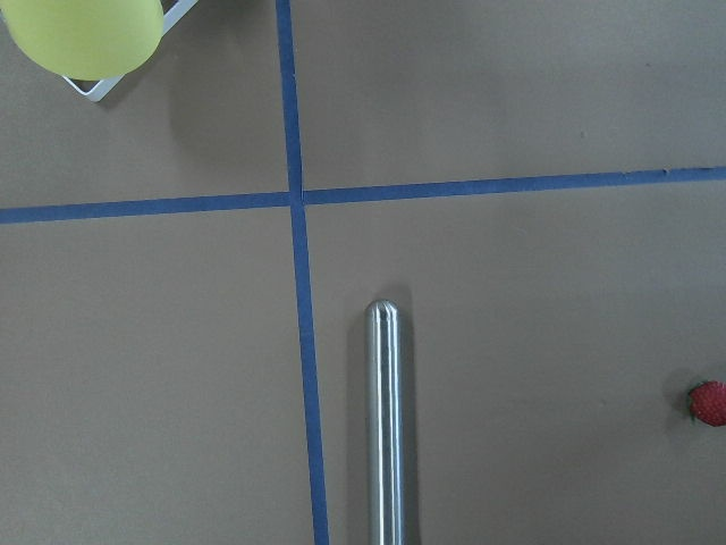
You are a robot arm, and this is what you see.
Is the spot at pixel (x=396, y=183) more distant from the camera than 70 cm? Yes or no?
no
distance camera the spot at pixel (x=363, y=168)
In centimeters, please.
Its depth is about 36.3 cm.
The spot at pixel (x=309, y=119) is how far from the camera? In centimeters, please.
That's 36.0 cm.
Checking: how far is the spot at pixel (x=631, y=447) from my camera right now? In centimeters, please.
Maybe 37.7 cm.
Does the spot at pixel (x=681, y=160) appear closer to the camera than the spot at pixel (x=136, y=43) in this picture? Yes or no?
no
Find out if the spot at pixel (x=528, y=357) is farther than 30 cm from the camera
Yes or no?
yes
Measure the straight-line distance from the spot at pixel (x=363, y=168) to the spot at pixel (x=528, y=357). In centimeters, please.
Roughly 17.5 cm.
